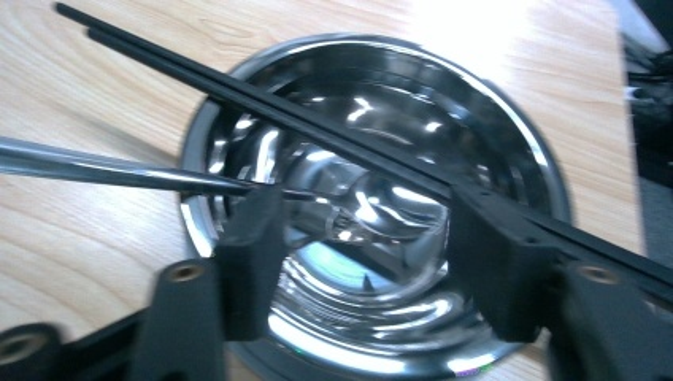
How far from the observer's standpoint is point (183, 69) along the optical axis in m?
0.124

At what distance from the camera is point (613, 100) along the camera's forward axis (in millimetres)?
239

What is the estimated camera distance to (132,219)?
14.8 centimetres

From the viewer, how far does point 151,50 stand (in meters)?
0.127

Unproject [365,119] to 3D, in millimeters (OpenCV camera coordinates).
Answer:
(15, -34, 166)

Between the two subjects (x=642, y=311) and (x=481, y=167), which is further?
(x=481, y=167)

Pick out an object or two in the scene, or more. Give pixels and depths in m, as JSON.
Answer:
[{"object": "metal handle", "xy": [96, 164], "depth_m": 0.085}]

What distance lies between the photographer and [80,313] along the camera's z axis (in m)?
0.128

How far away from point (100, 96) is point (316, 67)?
119 millimetres

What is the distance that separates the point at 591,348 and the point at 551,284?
0.74 inches

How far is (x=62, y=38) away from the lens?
0.642 feet

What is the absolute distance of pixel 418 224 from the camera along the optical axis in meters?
0.150

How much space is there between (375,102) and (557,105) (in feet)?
0.476

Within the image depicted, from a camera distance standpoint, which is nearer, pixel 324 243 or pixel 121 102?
pixel 324 243

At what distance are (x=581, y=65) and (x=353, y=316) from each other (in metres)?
0.260

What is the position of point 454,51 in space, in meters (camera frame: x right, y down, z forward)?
(0.084, -0.099, 0.242)

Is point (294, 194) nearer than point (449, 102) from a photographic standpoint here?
Yes

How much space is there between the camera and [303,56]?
14.5cm
